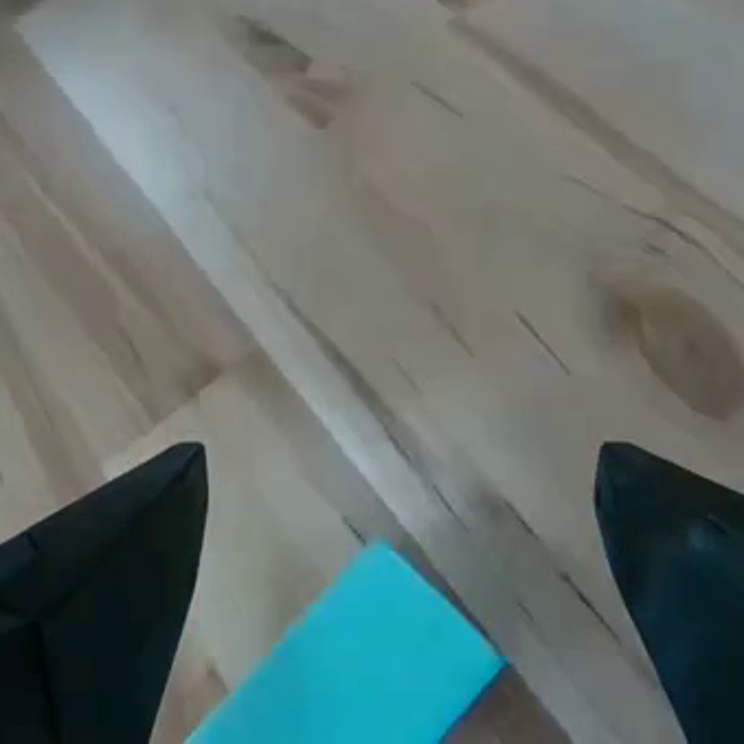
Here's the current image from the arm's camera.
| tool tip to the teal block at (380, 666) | 0.030 m. |
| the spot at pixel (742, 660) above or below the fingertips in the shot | Below. |
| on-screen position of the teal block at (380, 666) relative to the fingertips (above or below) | Below. |
